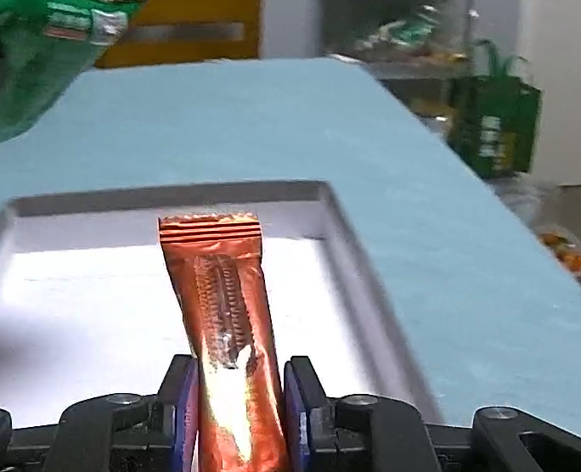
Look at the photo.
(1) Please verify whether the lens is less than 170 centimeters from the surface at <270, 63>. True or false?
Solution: true
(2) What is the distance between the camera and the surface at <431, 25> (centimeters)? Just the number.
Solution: 148.9
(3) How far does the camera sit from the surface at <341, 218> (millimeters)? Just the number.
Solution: 331
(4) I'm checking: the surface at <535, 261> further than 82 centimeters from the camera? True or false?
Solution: false
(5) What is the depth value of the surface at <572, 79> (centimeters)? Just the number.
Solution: 189.5
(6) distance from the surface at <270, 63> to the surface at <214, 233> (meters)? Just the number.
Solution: 0.629
